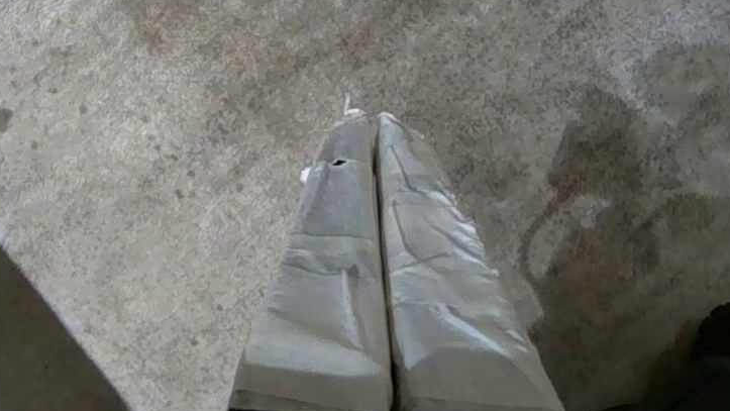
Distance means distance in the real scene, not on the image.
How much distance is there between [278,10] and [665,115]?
34.2 centimetres

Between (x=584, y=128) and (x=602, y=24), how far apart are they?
8.9 cm

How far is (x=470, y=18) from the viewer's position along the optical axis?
55.8 cm

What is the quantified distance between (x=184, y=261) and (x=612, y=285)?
37.1 centimetres

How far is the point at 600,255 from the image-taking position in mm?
584

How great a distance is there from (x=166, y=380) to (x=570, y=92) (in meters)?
0.431

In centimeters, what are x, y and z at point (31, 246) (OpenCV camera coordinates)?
(-29.5, 3.7, 55.6)

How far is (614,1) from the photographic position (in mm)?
563

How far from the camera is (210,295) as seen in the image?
0.568m

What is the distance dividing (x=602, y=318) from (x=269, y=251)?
294mm

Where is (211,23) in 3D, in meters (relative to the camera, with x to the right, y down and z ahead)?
(-0.133, -0.156, 0.546)

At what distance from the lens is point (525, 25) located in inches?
22.08

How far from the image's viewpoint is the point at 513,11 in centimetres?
55.9

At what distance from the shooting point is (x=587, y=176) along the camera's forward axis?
0.576 m

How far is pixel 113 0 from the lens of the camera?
54.0cm

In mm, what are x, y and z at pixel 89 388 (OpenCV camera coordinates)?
(-246, 163, 571)

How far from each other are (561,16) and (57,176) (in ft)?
1.499

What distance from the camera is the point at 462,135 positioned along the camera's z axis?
0.567m
